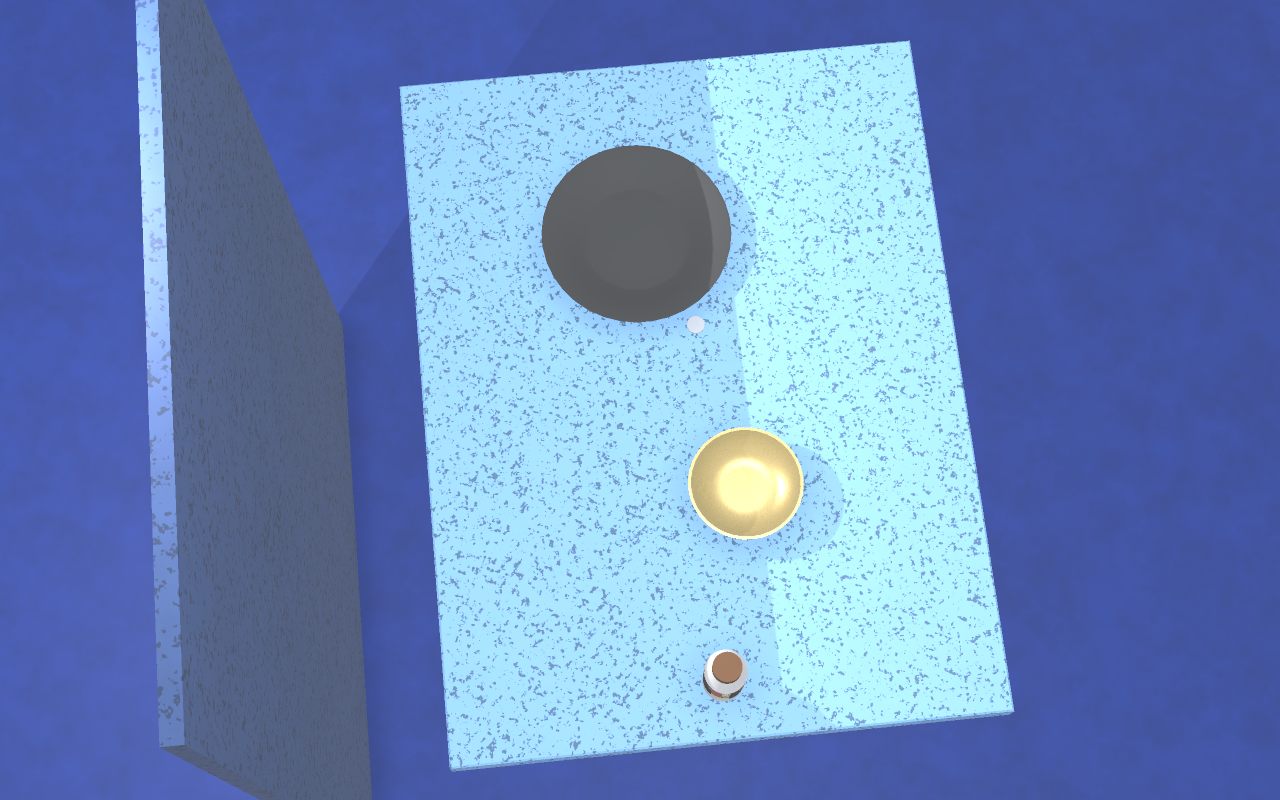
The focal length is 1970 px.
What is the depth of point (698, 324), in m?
2.141
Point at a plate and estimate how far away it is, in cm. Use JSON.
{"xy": [636, 233], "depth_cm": 216.9}
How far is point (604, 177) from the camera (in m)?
2.179
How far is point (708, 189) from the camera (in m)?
2.166
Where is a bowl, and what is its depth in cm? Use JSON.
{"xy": [745, 483], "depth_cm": 208.9}
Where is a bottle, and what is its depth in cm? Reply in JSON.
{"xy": [724, 675], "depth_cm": 194.6}
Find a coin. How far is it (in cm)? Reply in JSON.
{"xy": [695, 324], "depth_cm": 214.1}
